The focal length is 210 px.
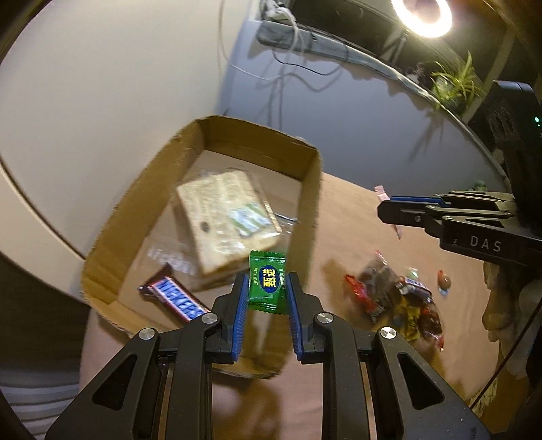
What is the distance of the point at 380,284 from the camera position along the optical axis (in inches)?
8.54

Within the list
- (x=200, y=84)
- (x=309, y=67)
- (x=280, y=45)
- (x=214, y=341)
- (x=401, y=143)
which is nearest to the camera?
(x=214, y=341)

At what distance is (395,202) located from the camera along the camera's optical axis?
5.55 inches

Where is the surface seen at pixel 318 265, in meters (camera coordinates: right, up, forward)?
(0.059, -0.050, 0.234)

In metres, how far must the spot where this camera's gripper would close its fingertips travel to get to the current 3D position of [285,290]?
0.021

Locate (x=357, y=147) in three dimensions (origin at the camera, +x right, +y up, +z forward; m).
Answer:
(0.327, 0.277, 0.672)

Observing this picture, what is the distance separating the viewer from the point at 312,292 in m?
0.214

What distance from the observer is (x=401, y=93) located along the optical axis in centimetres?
46.2

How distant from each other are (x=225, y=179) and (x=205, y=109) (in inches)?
12.20

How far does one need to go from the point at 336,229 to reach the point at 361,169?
59.8cm

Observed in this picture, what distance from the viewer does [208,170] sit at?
267 mm

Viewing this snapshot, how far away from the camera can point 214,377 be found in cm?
14.5

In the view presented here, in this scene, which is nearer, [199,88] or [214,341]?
[214,341]

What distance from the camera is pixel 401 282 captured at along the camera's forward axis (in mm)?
232

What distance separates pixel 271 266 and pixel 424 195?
98.9 cm

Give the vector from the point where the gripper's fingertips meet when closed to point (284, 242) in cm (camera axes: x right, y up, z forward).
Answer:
(1.9, 1.3, 10.7)

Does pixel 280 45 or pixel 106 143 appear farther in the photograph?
pixel 280 45

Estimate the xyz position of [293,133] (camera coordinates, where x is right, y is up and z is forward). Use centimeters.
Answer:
(8.9, 31.4, 68.0)

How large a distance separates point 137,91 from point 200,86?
0.692 ft

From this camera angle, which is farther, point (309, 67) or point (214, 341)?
point (309, 67)

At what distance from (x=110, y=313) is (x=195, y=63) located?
14.74 inches

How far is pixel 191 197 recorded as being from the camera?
200mm

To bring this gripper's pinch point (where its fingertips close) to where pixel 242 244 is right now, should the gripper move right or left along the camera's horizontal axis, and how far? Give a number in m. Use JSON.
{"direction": "left", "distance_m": 0.023}

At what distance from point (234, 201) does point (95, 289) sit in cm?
15.9

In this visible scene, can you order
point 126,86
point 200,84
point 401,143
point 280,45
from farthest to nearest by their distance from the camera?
1. point 401,143
2. point 280,45
3. point 200,84
4. point 126,86

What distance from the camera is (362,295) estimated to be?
208mm

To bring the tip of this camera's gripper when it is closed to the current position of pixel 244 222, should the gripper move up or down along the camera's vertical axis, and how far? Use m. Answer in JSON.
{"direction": "up", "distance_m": 0.035}
